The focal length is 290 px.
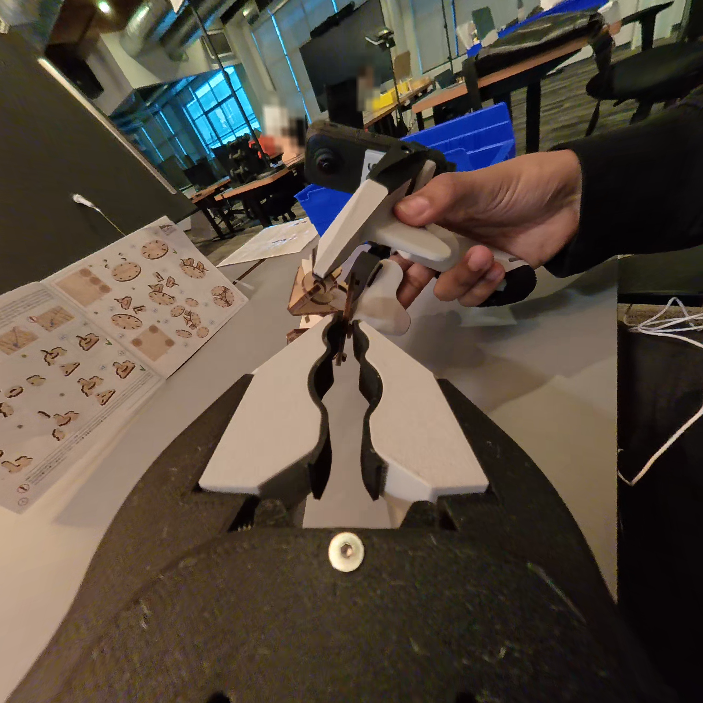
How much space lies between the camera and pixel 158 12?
4252mm

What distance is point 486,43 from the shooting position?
1461 millimetres

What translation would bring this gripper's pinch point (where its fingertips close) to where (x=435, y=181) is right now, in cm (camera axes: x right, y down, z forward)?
(4.7, -8.1, 1.2)

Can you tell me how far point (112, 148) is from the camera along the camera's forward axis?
433 millimetres

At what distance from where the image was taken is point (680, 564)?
4.79 inches

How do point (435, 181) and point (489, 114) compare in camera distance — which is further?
point (489, 114)

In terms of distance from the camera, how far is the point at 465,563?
1.93 inches

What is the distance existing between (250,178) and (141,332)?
2.40 meters

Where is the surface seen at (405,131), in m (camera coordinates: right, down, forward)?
(0.736, -2.976, 3.992)

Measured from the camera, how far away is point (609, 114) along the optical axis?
235.7cm

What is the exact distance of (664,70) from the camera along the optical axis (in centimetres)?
125.2

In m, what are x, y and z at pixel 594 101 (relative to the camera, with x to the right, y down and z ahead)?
(2.354, -2.421, 2.853)

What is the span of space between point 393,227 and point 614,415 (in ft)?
0.55

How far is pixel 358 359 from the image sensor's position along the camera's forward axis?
12.9 cm

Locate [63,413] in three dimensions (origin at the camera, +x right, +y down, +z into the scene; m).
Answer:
(-0.306, 0.065, 0.313)

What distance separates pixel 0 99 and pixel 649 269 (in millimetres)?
773

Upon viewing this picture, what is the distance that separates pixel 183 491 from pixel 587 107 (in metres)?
4.29

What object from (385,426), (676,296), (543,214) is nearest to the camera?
(385,426)

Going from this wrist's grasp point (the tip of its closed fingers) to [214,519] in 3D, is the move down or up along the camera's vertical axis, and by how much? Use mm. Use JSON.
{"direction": "down", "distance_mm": 48}

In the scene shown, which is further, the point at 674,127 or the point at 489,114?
the point at 489,114

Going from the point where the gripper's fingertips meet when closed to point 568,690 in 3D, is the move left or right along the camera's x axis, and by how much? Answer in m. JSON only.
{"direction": "right", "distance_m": 0.027}

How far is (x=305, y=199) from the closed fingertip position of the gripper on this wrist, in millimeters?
436

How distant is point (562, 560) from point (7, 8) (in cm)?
545.3

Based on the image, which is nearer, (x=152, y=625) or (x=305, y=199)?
(x=152, y=625)

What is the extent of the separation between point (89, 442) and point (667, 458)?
0.48m

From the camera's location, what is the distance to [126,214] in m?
0.42

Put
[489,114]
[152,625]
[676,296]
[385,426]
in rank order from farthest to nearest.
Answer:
1. [489,114]
2. [676,296]
3. [385,426]
4. [152,625]
